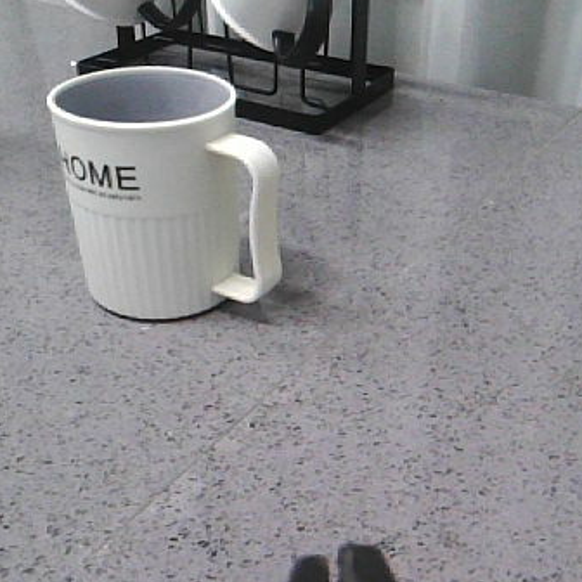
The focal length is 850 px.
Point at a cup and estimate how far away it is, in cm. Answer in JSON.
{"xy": [153, 155], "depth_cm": 33.8}
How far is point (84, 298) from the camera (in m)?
0.412
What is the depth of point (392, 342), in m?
0.386
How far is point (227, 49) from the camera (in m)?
0.703
